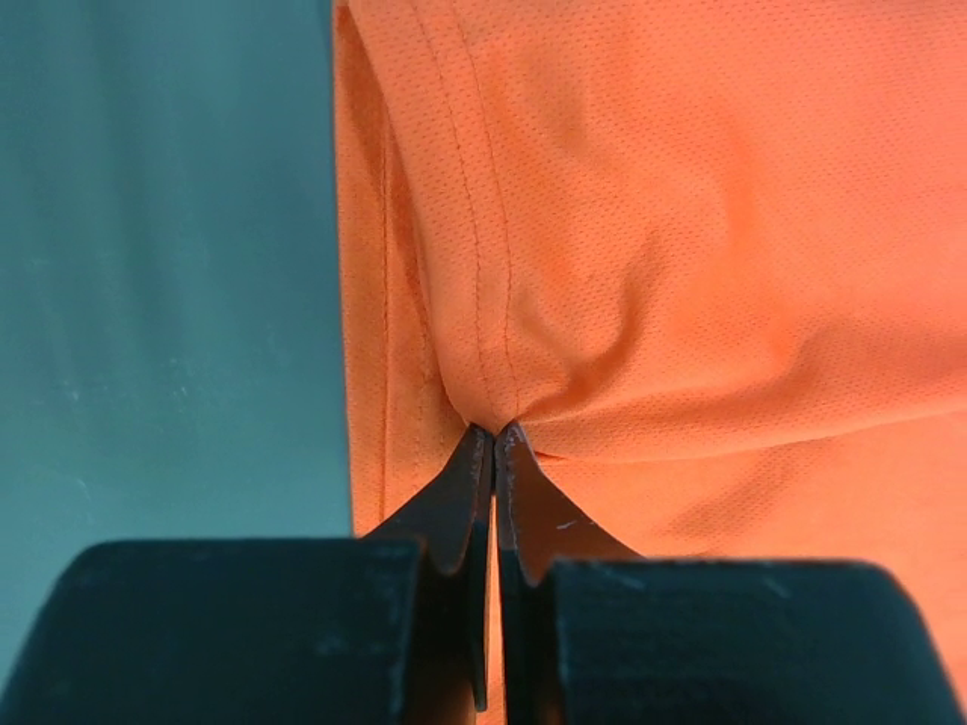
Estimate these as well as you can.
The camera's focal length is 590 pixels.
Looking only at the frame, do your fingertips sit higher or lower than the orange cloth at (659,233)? Lower.
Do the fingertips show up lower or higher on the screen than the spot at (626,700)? Higher.
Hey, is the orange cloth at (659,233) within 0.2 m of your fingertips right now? Yes.
